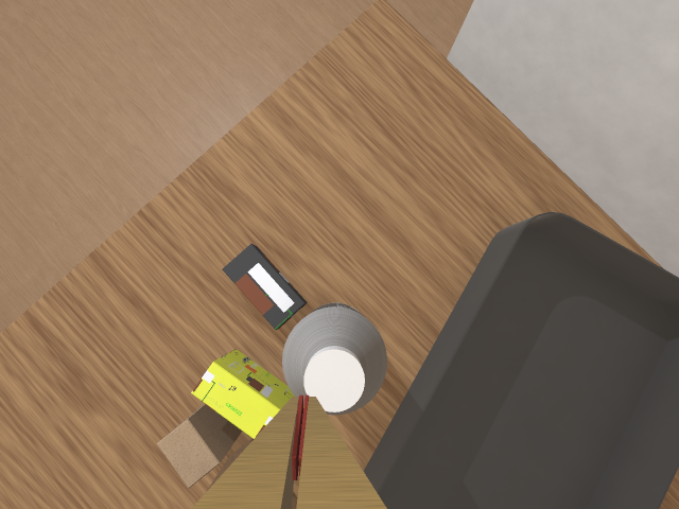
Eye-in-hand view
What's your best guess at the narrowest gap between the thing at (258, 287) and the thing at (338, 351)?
around 1cm

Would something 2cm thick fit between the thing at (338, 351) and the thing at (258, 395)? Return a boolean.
true

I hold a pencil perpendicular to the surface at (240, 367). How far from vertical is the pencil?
around 90 deg

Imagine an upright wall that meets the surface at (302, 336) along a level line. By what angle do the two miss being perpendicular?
around 61 deg

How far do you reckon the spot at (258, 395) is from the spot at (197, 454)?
around 6cm

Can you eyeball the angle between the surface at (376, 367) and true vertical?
around 29 deg

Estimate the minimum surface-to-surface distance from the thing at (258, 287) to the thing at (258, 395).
around 4cm

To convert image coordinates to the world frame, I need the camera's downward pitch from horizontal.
around 84 deg

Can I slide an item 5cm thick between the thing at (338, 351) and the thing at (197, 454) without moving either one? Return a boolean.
true

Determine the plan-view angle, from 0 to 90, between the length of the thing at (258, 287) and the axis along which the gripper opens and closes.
around 48 deg

